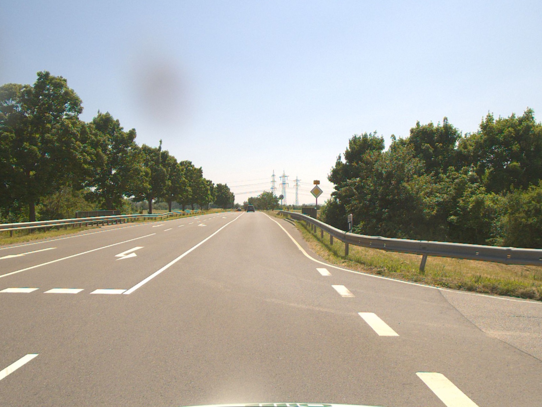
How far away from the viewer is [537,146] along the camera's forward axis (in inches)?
1570

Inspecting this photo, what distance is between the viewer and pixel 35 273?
12.2m

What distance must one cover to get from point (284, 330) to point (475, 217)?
29.2m

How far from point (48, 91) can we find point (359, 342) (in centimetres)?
3267

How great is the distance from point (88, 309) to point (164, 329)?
187 centimetres

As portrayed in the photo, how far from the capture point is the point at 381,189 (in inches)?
1459

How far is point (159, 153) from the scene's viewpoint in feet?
221

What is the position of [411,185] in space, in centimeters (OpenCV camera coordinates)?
(913, -114, 3573)

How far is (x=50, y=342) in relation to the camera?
6.06 metres

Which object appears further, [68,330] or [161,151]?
[161,151]

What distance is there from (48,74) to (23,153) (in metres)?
5.34

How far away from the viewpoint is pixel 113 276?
1181 cm

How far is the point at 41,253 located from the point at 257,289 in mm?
10043

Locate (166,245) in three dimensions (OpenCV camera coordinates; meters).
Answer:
(-4.00, 1.52, 20.94)

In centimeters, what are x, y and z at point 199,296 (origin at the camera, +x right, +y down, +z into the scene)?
(-124, 153, 949)

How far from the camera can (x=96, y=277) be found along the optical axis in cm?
1171

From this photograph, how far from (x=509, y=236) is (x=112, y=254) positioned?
22.7 m

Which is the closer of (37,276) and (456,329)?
(456,329)

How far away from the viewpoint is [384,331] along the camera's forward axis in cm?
683

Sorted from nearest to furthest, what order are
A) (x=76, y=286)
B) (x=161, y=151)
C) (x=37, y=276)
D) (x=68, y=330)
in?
1. (x=68, y=330)
2. (x=76, y=286)
3. (x=37, y=276)
4. (x=161, y=151)

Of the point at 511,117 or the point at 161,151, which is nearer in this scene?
the point at 511,117

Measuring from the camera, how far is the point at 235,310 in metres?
8.25

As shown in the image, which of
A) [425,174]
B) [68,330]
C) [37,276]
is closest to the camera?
[68,330]
